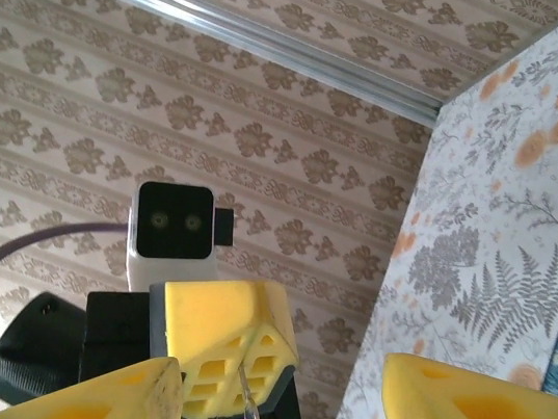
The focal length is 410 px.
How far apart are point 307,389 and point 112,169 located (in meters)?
0.530

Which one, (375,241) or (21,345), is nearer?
(21,345)

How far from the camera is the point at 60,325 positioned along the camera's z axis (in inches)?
9.38

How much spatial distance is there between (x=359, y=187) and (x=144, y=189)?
60.7 centimetres

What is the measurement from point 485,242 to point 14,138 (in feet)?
2.514

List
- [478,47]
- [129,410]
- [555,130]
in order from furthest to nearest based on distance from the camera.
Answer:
[478,47] > [555,130] > [129,410]

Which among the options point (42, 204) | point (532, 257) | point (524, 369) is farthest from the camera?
point (42, 204)

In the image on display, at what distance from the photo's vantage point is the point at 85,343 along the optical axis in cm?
17.7

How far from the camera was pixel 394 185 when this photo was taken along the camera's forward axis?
0.782m

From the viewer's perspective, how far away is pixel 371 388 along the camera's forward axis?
55.7 cm

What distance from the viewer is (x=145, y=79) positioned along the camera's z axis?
2.468 ft

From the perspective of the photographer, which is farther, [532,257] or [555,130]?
[555,130]

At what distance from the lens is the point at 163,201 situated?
0.703ft

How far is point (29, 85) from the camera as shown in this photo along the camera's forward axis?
72.9cm

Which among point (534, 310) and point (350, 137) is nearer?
point (534, 310)

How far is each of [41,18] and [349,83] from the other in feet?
1.911

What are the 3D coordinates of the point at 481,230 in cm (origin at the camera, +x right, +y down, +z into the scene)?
(22.4, 2.3, 44.7)

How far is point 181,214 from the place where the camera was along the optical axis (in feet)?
0.714

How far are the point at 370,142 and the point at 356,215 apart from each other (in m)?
0.144

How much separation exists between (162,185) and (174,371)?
0.141 metres

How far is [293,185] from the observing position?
763 mm

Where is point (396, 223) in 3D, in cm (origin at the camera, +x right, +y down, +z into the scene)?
(22.4, 2.6, 77.5)

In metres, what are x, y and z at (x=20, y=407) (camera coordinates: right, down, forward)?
(-0.045, 0.034, 0.068)
